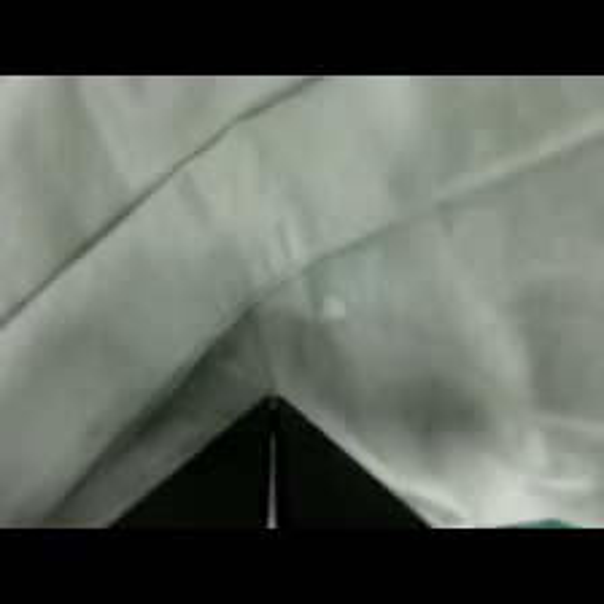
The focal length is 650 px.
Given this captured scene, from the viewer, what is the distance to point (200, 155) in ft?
0.470

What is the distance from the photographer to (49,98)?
0.446ft

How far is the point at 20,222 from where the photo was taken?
5.42 inches

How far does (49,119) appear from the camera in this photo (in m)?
0.137

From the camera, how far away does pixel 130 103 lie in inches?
5.49
